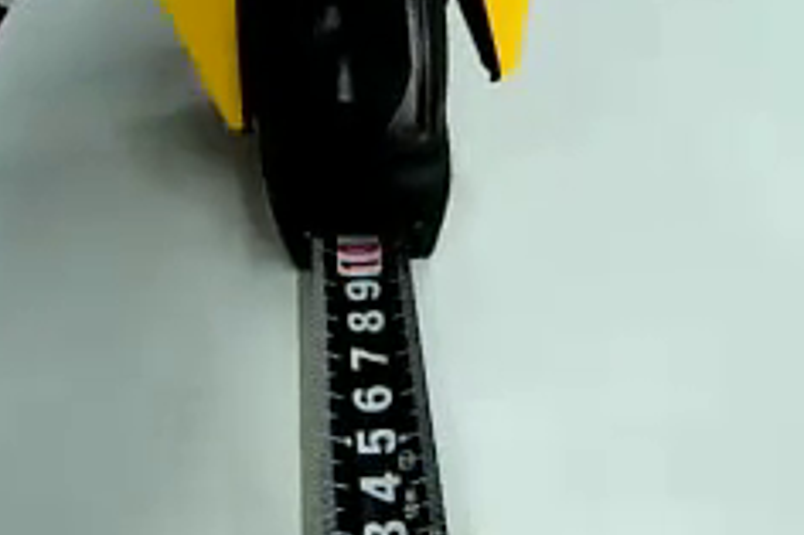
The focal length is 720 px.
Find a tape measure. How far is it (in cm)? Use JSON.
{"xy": [379, 506], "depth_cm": 13.3}
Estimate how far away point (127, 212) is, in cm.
19.5
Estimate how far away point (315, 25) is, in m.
0.152
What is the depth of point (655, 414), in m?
0.154
